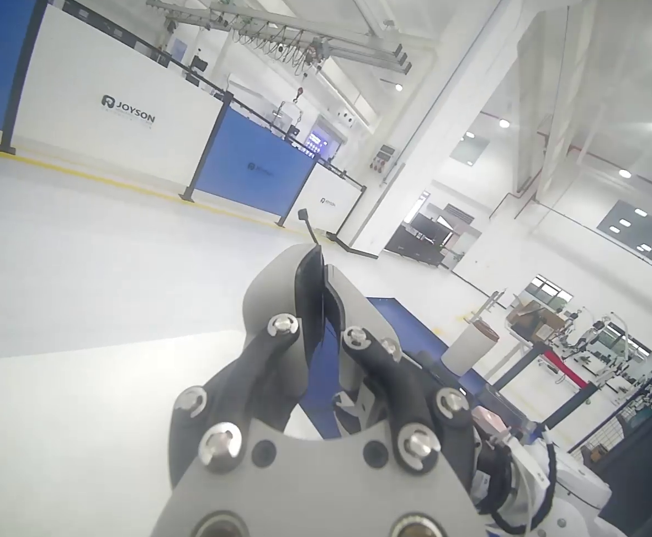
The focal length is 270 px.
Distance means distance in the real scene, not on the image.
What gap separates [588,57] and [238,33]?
23.674ft

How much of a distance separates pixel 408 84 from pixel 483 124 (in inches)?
164.35

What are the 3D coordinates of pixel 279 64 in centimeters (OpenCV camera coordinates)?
(-103.3, -448.4, 567.2)

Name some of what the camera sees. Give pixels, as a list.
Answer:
- zip tie (309, 226)

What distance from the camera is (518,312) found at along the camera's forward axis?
2.529m

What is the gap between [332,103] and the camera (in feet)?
19.625

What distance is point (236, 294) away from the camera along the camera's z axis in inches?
74.28

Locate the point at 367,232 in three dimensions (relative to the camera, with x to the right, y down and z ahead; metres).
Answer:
(0.778, -0.670, 4.921)

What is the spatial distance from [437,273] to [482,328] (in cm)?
714.3

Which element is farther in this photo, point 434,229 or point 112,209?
point 434,229

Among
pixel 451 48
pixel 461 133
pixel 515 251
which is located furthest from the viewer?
pixel 515 251

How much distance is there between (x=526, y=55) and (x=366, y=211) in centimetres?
416.6

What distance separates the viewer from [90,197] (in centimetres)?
190.5

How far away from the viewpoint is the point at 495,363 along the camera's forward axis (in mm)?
3752

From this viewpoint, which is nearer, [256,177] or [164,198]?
[164,198]

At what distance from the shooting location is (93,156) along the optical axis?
7.092 feet

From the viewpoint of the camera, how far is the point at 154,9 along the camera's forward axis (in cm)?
522.5

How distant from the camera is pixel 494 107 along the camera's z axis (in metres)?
6.141
